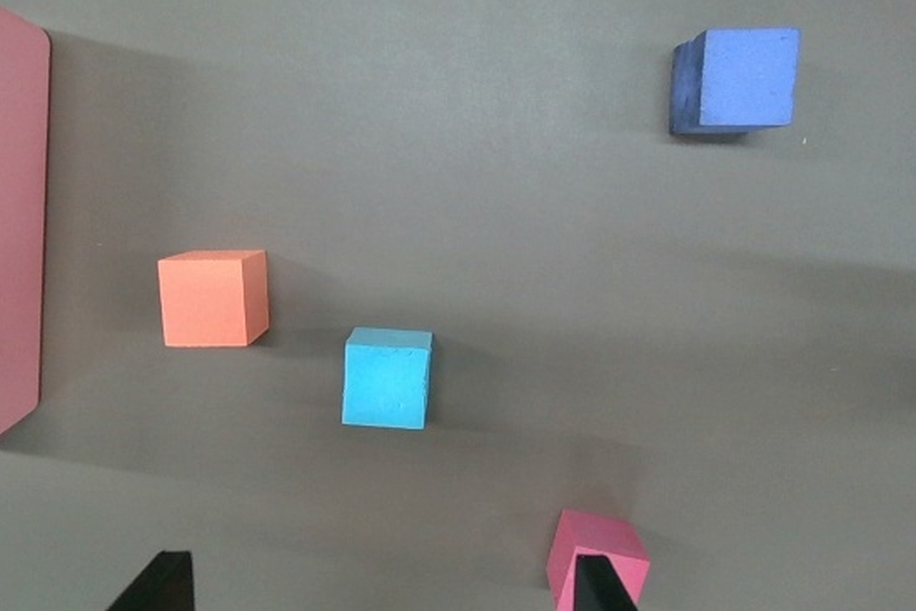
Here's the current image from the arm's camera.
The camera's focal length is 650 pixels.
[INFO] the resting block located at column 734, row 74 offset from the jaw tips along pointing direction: 263 mm
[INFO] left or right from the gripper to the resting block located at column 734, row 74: right
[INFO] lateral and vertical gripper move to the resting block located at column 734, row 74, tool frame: right by 206 mm; up by 199 mm
